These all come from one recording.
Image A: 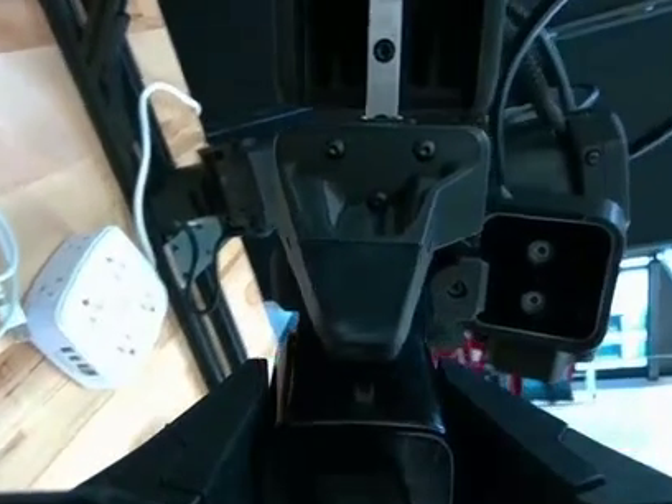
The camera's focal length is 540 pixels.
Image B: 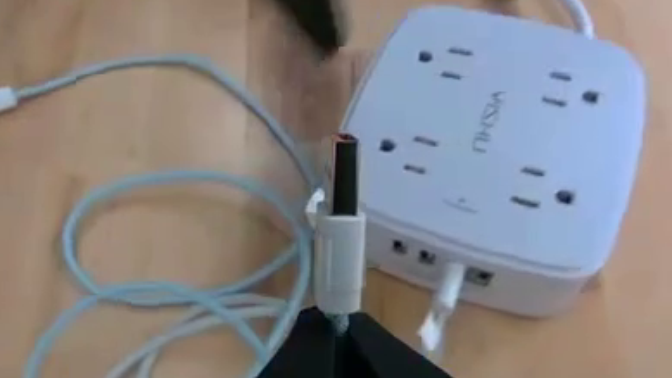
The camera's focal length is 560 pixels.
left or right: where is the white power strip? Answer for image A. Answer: Left
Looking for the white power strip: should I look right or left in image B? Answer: Right
